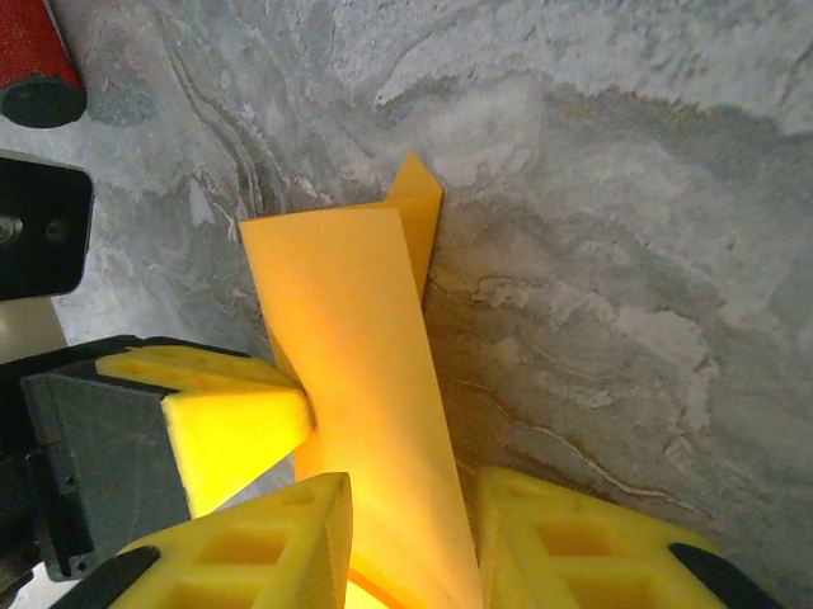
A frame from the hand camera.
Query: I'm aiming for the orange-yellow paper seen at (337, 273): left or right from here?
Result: Left.
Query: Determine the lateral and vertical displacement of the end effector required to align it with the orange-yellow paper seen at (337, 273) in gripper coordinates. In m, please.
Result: 0.017 m left, 0.031 m up.
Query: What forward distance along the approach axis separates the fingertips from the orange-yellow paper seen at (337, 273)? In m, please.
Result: 0.035 m.
